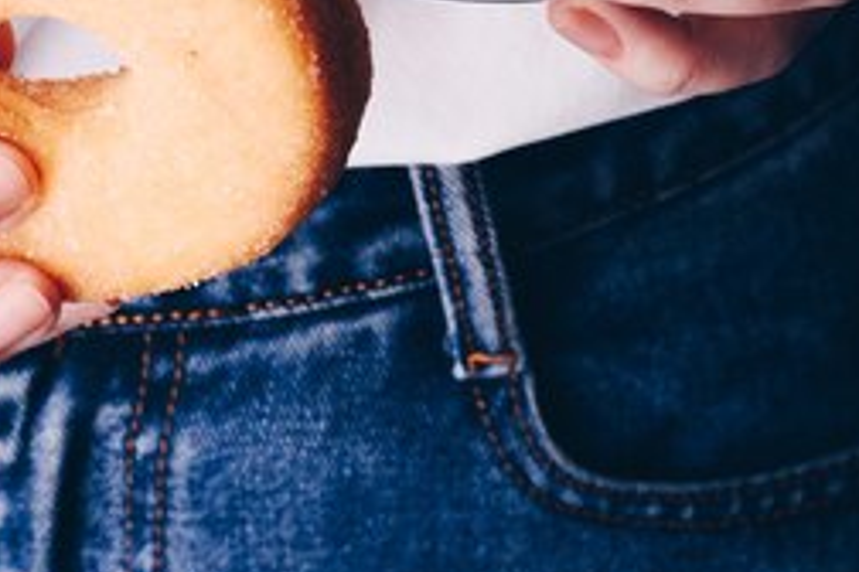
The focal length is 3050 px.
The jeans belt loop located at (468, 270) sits 535 mm from the camera.
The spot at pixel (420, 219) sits 535 mm from the camera.
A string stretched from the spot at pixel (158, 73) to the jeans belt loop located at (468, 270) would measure 95 mm.
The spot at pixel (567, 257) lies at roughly 552 mm from the camera.
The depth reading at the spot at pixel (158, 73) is 466 mm.
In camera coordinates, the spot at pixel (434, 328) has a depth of 542 mm.
